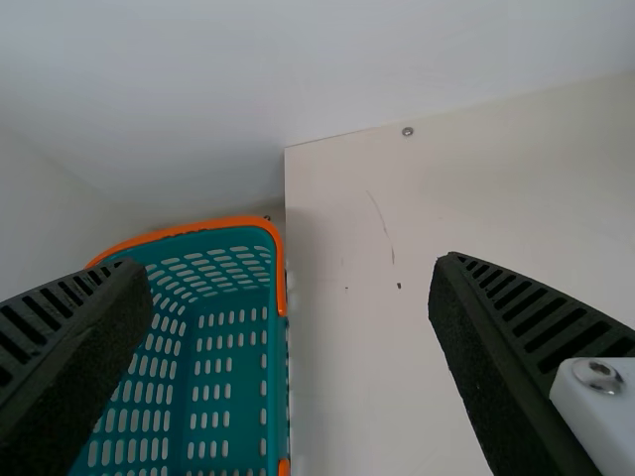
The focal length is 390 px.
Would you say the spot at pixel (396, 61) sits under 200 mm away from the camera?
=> no
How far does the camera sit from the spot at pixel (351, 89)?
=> roughly 47.2 cm
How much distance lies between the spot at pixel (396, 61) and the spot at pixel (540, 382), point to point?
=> roughly 43.3 cm
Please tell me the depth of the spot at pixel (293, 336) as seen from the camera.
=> roughly 44.3 cm
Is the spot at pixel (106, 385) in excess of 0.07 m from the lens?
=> yes
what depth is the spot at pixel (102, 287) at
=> roughly 9.8 cm
